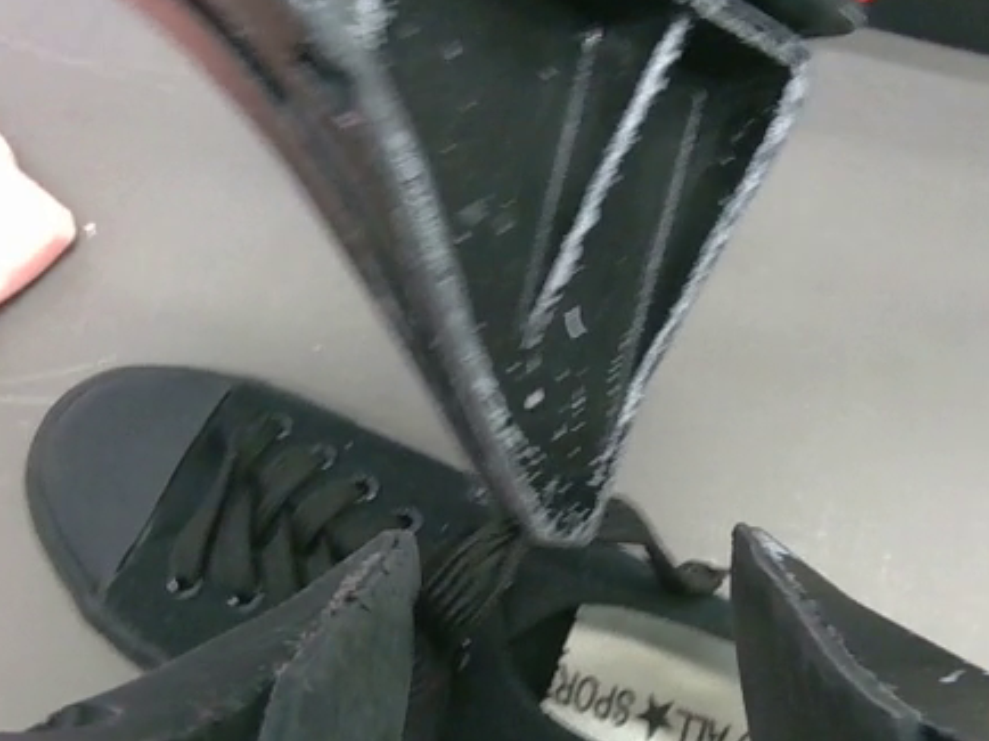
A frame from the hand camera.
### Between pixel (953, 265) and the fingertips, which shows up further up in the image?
Pixel (953, 265).

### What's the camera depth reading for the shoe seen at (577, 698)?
0.234 m.

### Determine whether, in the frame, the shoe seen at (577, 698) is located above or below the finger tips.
Below.

